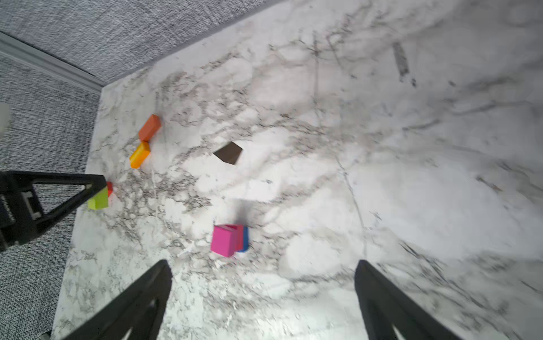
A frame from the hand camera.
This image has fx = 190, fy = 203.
### Which 3D move takes the red block at pixel x=151, y=126 to the dark brown block at pixel x=229, y=152, stated as camera left/right, up/down and forward/back distances? Use inches.
7.6 inches right; 2.4 inches down; 4.9 inches back

### Looking from the pink block at pixel x=225, y=234 in the image, is the dark brown block at pixel x=229, y=152 up or down?
Up

### Measured from the camera, is the red block at pixel x=151, y=126 farther or closer than the pink block at pixel x=225, y=234?
Farther

### Looking at the gripper camera image, is the pink block at pixel x=225, y=234 wider than 2 inches?
No

